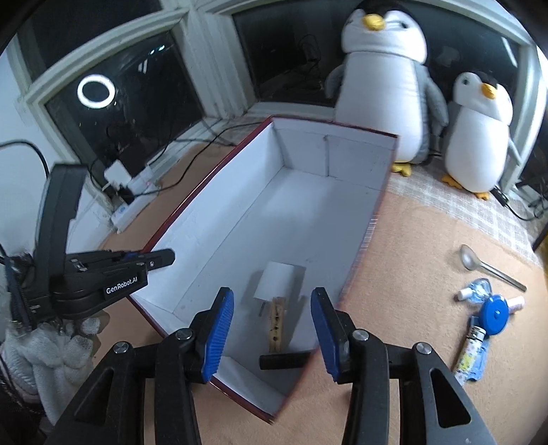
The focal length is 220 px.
Give me the range from the camera to the surface at (x=365, y=102).
27.8 centimeters
please estimate depth for the surface at (x=241, y=108)
56.7 centimeters
Compute the depth of the surface at (x=312, y=88) in camera coordinates.
45.8 centimeters
Distance of the surface at (x=211, y=355) from the lens?
6.9 centimeters
